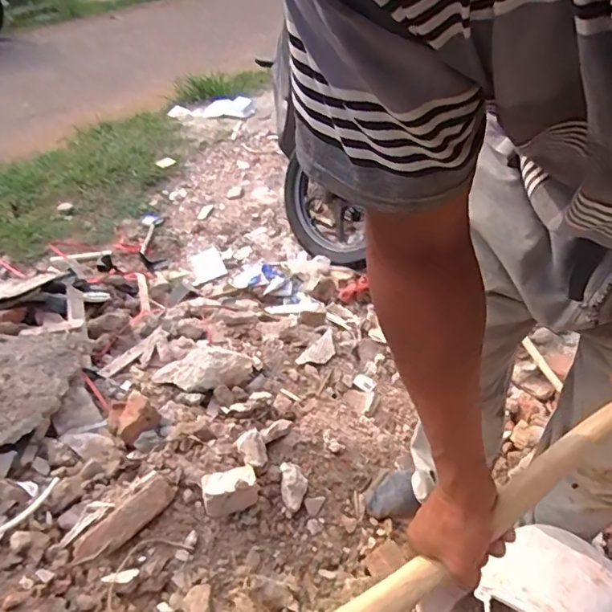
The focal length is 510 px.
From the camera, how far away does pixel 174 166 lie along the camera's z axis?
2281mm

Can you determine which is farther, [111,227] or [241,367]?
[111,227]

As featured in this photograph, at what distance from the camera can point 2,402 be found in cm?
87.5

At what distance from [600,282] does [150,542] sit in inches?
28.13

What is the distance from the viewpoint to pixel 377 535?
91.8cm

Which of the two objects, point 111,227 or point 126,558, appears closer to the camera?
point 126,558

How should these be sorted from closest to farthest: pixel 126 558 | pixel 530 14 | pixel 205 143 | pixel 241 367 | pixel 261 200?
1. pixel 530 14
2. pixel 126 558
3. pixel 241 367
4. pixel 261 200
5. pixel 205 143

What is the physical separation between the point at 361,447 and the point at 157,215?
52.28 inches

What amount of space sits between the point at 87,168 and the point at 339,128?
7.042 feet

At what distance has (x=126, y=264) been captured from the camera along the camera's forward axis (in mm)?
1731

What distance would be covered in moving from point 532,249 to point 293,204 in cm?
116.2

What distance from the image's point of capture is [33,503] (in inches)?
30.18

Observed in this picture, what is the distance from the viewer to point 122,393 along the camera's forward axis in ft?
3.529

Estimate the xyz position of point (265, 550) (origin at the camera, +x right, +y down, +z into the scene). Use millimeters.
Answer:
(-67, 404, 849)

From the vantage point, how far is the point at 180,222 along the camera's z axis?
1.947 meters

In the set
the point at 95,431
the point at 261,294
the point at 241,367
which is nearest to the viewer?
the point at 95,431

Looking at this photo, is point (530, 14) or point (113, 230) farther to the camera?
point (113, 230)

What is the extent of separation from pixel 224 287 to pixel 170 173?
0.901m

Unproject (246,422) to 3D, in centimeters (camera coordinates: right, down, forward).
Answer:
(-11.0, 21.6, 95.6)

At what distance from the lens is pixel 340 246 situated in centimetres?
163.7

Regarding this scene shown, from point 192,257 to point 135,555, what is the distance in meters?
1.096

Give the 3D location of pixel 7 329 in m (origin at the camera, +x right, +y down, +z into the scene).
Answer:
(-0.625, 0.050, 1.077)

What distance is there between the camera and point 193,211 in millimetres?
1988
